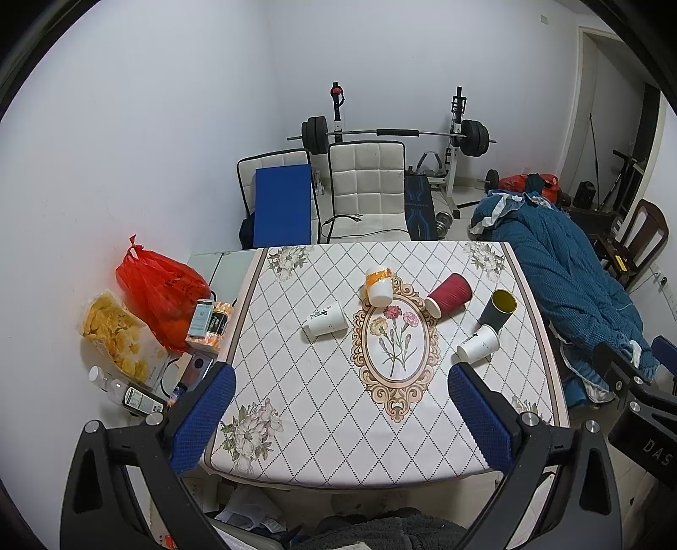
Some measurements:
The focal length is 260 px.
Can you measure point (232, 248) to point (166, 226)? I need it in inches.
I'd say 20.4 inches.

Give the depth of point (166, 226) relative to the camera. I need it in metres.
Depth: 0.719 metres.

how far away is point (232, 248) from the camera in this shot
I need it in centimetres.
I'd estimate 123.6 centimetres.

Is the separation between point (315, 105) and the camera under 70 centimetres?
no

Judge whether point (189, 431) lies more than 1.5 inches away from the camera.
yes

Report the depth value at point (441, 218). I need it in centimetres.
Roughly 188.9 centimetres.

